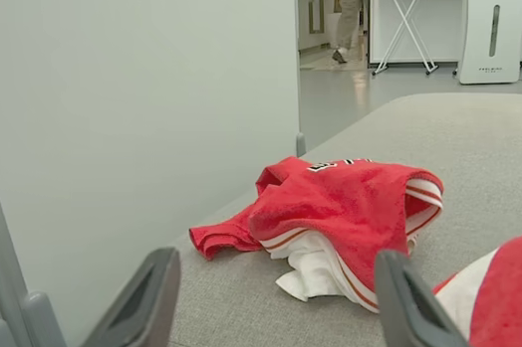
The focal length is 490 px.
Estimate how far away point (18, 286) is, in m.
0.665
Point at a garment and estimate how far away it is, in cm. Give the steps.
Location: (339, 211)
Edges: (304, 300), (324, 164)
Size in pixels = √((324 - 304)² + (300 - 164)²) = 137 px
Real size ≈ 11.4 cm
Distance = focal length · real size / size in pixels = 490 · 11.4 / 137 = 40.8 cm
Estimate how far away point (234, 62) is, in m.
1.079
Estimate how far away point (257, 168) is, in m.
1.233
